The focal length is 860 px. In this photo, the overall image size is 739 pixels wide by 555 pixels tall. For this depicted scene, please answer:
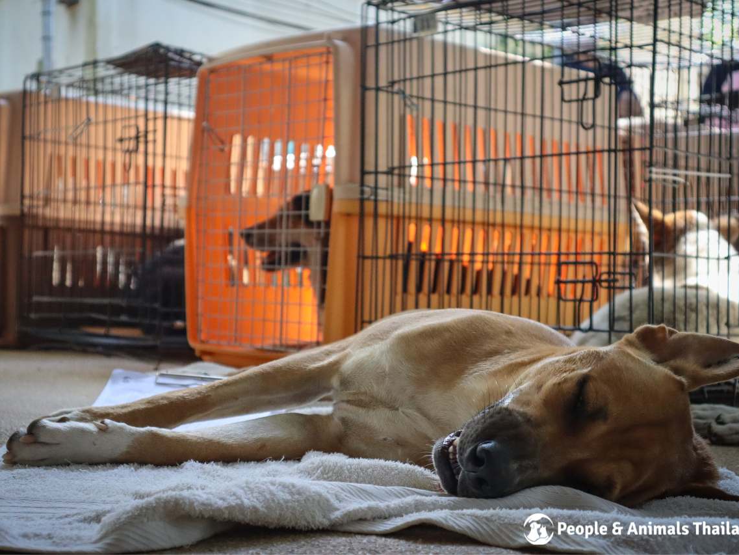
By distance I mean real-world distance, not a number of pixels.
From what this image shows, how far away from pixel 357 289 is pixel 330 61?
3.10 ft

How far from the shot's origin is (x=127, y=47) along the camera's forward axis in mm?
7438

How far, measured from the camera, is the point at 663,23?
15.4 ft

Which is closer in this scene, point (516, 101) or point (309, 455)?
point (309, 455)

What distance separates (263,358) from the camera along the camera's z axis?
11.9ft

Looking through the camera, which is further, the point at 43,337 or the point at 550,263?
the point at 43,337

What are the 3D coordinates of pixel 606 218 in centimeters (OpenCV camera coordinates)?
(113, -28, 413)

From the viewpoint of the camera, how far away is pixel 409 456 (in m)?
1.84

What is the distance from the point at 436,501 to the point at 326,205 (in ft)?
7.07

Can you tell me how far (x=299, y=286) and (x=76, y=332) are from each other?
65.2 inches

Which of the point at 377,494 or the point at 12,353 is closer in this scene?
the point at 377,494

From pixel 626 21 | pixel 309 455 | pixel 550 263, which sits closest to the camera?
pixel 309 455

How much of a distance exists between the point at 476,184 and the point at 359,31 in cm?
90

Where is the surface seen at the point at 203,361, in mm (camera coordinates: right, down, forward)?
(-773, 389, 3998)

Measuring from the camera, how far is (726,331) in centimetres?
340

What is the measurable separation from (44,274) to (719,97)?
360 cm

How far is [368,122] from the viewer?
337 centimetres

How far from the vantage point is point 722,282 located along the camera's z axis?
373 centimetres

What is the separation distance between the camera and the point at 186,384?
10.1 feet

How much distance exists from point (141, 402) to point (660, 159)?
4.05m

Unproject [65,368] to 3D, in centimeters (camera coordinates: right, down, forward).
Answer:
(-133, 40, 376)

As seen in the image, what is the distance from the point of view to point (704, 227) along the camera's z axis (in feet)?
12.7

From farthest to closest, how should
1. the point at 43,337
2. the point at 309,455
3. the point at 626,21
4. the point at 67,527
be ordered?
the point at 43,337 → the point at 626,21 → the point at 309,455 → the point at 67,527
